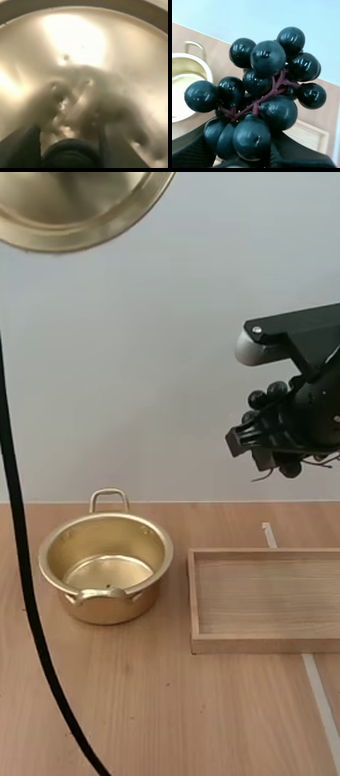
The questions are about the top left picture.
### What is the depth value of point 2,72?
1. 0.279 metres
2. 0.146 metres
2.

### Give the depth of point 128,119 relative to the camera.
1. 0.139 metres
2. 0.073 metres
1.

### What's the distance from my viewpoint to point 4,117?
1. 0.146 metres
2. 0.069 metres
1.

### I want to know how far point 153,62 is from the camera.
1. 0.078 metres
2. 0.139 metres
2.

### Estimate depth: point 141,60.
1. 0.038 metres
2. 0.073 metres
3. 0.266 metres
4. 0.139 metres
4.

